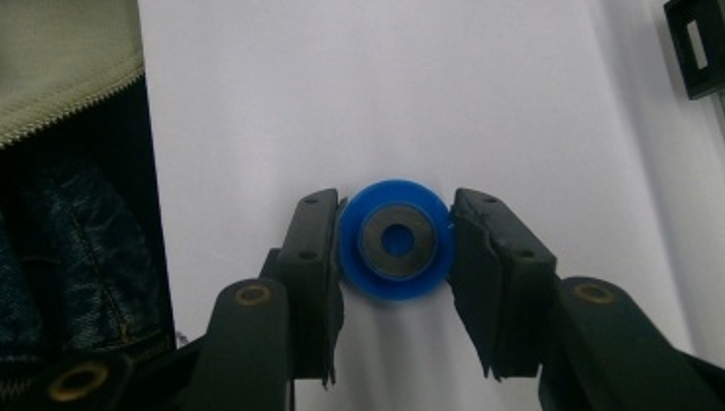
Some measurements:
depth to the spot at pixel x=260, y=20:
11.8 centimeters
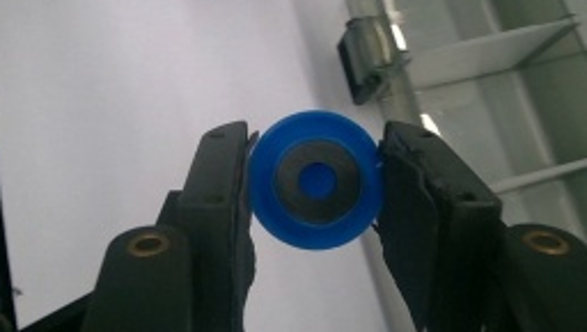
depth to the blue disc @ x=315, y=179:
9.1 centimeters
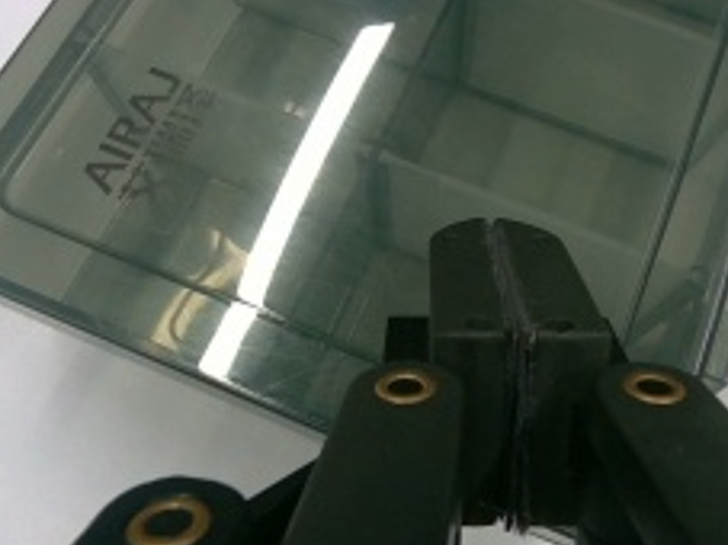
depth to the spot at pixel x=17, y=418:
16.1 centimeters
